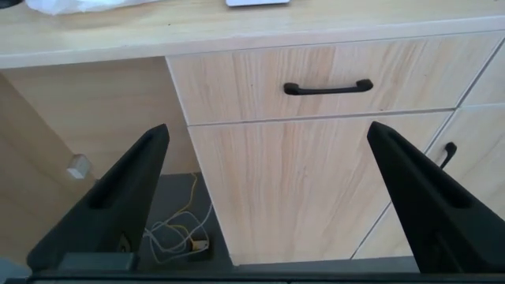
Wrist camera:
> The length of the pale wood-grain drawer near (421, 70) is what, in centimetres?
47.7 centimetres
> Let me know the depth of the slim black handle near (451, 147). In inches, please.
22.3 inches
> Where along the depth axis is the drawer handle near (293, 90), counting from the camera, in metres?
0.395 metres
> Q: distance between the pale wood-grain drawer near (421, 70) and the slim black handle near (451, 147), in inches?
10.9 inches
